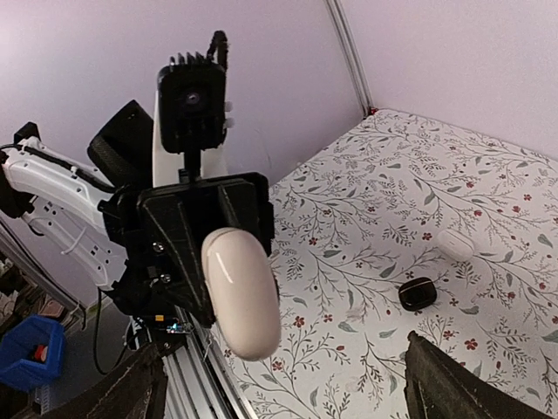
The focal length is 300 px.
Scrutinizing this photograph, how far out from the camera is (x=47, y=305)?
737mm

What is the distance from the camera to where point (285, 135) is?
0.79 metres

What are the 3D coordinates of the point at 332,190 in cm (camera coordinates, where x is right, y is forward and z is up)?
(11.3, 63.4, 3.7)

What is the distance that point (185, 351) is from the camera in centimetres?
46.8

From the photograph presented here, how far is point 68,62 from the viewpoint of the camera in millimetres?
457

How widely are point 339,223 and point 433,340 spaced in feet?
0.93

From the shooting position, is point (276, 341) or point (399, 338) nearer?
point (276, 341)

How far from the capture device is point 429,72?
60.0 centimetres

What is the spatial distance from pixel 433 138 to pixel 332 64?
0.35m

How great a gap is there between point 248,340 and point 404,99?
2.617 feet

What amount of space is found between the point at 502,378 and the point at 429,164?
44.1 centimetres

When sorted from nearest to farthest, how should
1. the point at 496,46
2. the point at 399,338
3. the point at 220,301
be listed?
the point at 220,301, the point at 399,338, the point at 496,46

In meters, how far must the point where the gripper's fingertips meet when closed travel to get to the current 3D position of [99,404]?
0.06

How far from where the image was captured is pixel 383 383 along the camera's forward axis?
316 mm

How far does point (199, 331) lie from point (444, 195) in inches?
20.25

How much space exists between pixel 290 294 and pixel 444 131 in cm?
52.0

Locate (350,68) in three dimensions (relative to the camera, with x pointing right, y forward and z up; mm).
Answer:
(207, 797, 410)

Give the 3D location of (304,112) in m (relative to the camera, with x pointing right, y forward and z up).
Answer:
(0.068, 0.788, 0.262)

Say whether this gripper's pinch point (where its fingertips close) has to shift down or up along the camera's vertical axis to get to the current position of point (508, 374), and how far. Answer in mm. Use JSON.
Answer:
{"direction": "down", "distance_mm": 149}

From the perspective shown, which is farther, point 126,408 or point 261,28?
point 261,28

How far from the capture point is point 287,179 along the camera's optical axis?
0.74 m

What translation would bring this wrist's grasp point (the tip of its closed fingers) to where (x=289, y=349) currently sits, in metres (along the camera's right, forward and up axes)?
(0.012, 0.314, -0.158)

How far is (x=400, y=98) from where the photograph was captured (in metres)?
0.73

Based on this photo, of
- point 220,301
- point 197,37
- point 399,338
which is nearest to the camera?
point 220,301

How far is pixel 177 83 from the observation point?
0.13 meters

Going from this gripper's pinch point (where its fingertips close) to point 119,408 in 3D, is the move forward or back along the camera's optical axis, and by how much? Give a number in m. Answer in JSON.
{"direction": "back", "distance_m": 0.032}

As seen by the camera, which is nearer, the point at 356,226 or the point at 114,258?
the point at 114,258
